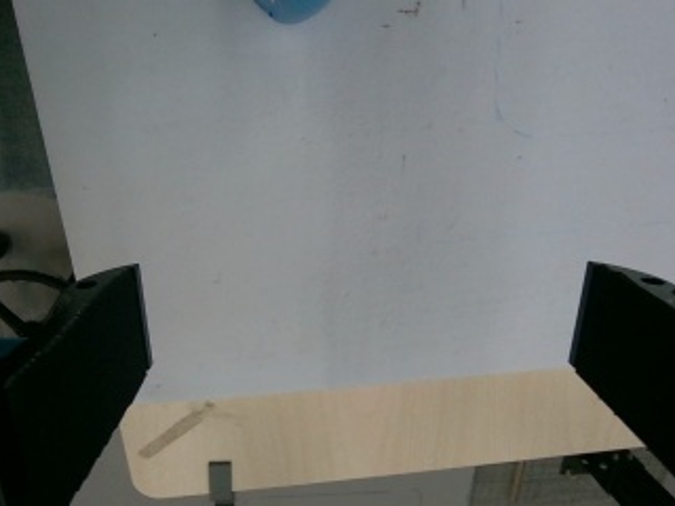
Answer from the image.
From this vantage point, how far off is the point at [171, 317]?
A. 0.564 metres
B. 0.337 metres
B
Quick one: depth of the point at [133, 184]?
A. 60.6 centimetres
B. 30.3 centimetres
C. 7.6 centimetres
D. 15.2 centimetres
B
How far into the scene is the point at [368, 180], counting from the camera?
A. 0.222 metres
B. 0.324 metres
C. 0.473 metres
B
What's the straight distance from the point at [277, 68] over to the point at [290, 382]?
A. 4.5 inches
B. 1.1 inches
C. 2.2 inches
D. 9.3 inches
D
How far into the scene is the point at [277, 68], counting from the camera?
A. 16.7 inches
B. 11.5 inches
B
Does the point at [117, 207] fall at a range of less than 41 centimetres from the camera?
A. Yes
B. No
A
